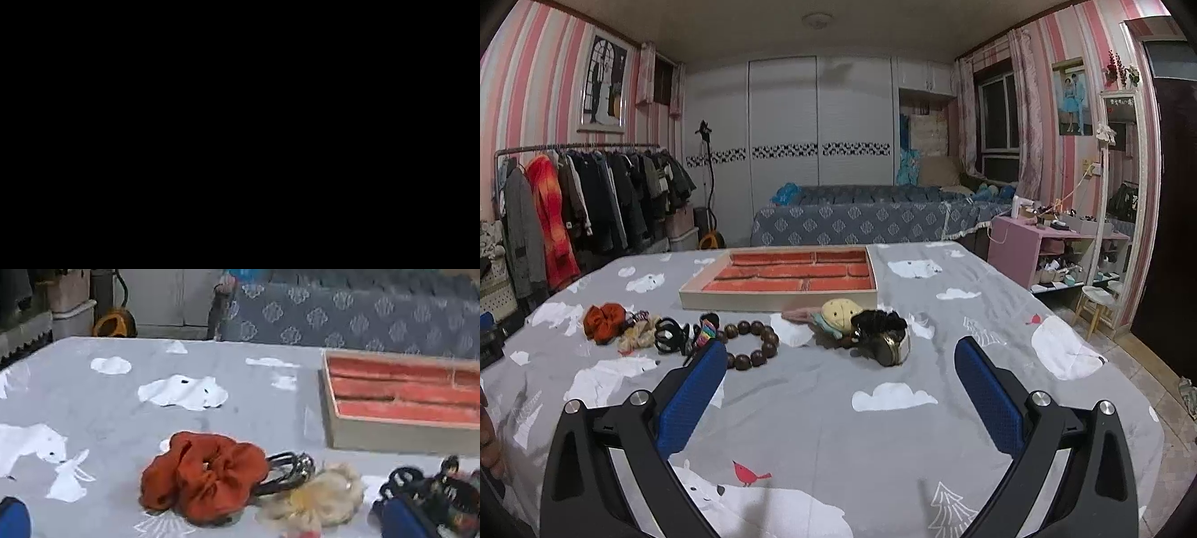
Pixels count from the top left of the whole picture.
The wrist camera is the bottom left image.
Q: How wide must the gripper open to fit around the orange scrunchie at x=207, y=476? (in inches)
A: 3.1 in
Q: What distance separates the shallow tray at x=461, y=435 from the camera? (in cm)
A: 37.2 cm
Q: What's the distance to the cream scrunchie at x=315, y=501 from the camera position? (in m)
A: 0.296 m
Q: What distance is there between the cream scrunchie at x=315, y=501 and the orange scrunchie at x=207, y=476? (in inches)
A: 3.2 in
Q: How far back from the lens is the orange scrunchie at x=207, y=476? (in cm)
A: 30.5 cm
